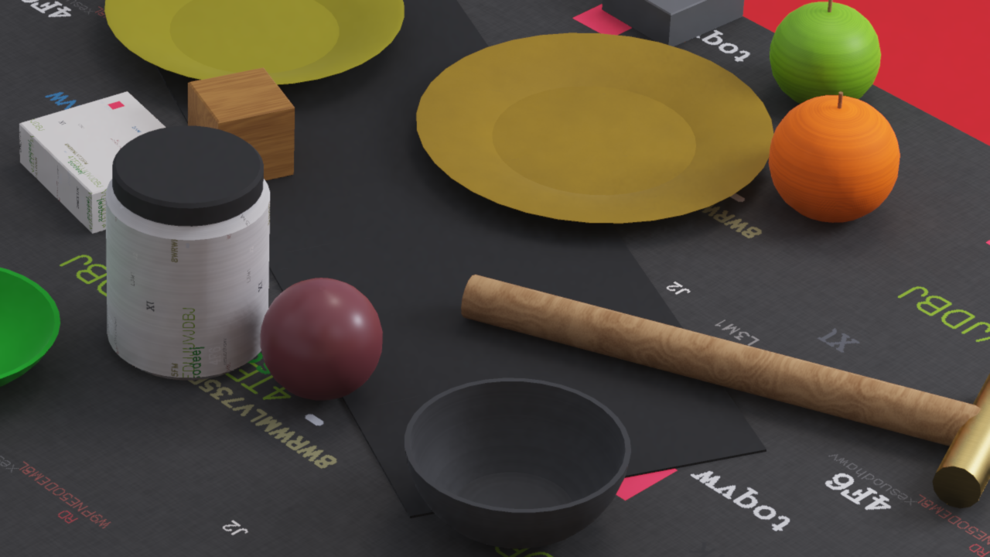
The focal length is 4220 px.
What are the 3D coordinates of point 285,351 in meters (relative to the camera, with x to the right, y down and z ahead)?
(-0.112, 0.039, 2.266)

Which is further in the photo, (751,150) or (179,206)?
(751,150)

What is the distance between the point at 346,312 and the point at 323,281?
0.03 meters

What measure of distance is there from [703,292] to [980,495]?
0.25 metres

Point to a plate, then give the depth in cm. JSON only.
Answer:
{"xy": [595, 128], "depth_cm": 254.0}

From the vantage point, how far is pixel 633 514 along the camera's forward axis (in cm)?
223.3

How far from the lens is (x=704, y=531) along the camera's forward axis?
2223 millimetres

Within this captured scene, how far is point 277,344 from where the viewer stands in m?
2.27

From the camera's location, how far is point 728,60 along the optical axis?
2623mm

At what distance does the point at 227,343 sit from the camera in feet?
7.56

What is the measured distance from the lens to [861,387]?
90.25 inches

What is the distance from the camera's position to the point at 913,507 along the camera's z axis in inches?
88.51

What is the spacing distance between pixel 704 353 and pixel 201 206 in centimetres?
29.0

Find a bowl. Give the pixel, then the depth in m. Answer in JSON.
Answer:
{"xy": [517, 460], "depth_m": 2.250}

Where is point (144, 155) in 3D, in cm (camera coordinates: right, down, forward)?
(-19.0, -6.7, 228.9)

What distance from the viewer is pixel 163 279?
7.458 feet

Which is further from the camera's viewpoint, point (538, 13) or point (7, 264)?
point (538, 13)

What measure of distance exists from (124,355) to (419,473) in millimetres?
228
